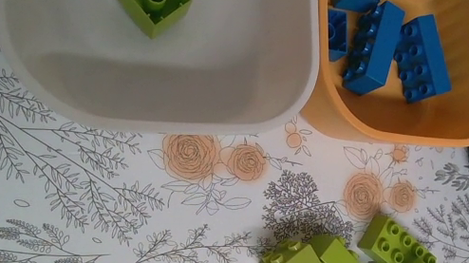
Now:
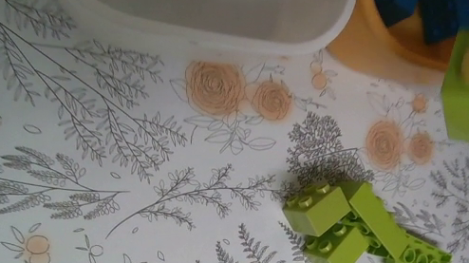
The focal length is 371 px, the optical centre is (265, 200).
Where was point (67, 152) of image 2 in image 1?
[53, 222]
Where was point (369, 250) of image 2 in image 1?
out of view
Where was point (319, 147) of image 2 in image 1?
[295, 203]
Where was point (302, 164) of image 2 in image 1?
[278, 220]
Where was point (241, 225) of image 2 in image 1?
out of view
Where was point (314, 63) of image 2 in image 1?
[289, 123]
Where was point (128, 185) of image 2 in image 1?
[109, 249]
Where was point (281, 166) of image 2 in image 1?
[257, 223]
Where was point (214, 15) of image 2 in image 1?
[188, 89]
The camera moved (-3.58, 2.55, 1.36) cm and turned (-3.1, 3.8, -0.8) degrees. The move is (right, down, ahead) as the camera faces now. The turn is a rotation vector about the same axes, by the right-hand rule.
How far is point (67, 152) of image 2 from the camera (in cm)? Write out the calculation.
In image 1: (53, 222)
Lens distortion: small
Without the rotation = (53, 222) rotated by (3.1, -3.8, 0.8) degrees = (19, 199)
Parallax in x = 19 − 67 = -48 px
Pixels from centre = 19 − 265 = -246 px
Depth = (focal length × move right − pixels from centre × move ahead) / parallax = (371 × (-3.58) − (-246) × 1.36) / (-48) = (-1328.18 − (-334.56)) / (-48) = -993.62 / (-48) = 20.7 cm
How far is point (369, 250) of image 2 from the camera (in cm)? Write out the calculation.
In image 1: out of view, so can't triangulate
Estimated depth ≈ 29.6 cm
